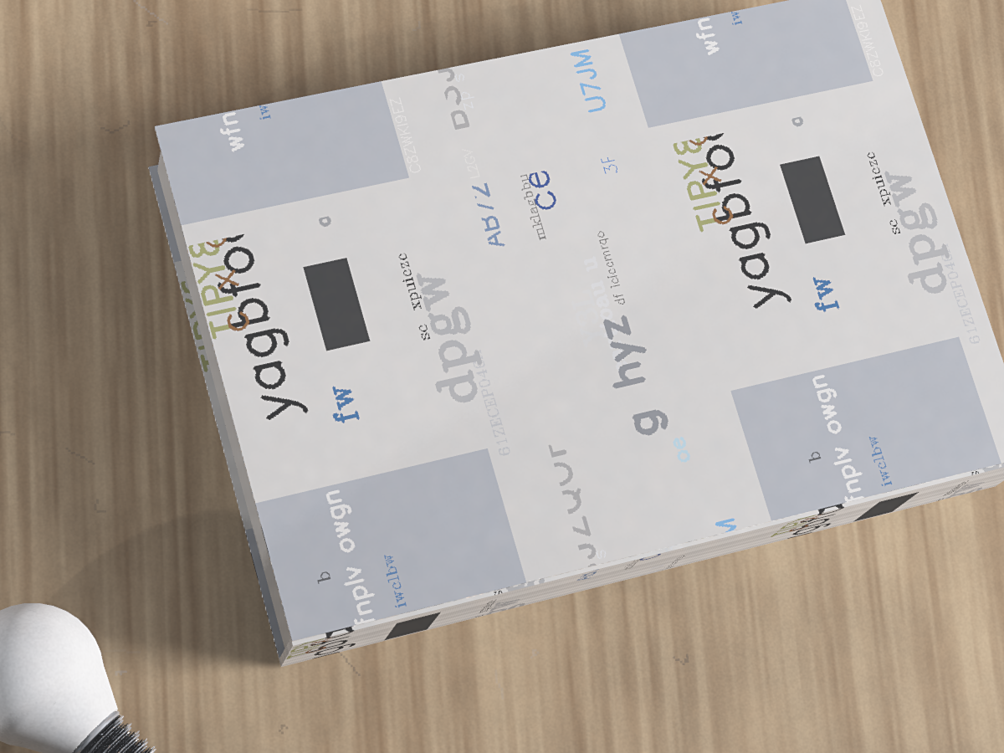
**How far away from the viewer does the book at (577, 316) sit?**
Approximately 682 millimetres

**How far away from the viewer does the spot at (825, 298) sit?**
Approximately 696 millimetres

**How far away from the viewer does the spot at (991, 34) sit?**
Approximately 762 millimetres

**How far away from the viewer does the spot at (566, 271) sit?**
Approximately 685 millimetres

**How far away from the viewer does the spot at (209, 655) sit?**
Approximately 671 millimetres

